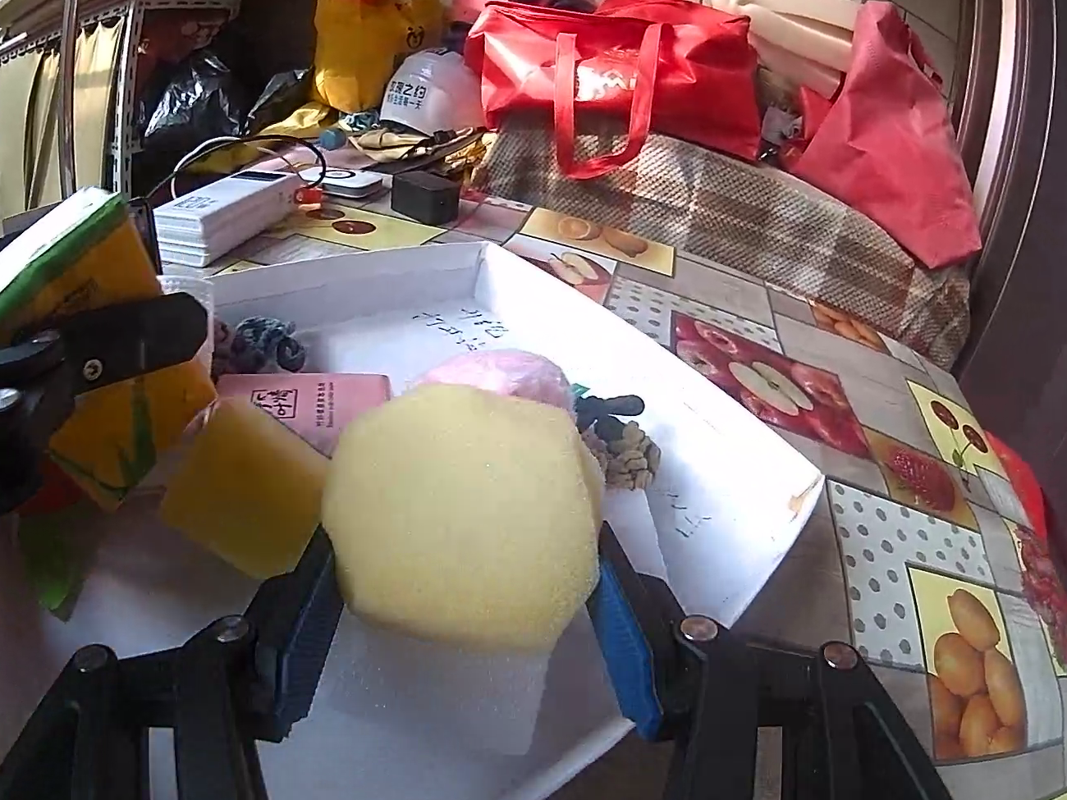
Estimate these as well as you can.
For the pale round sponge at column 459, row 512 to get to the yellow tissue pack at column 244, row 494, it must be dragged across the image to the left.
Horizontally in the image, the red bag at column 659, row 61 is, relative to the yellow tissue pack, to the right.
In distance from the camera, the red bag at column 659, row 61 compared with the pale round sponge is farther.
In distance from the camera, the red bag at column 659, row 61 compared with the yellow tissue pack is farther.
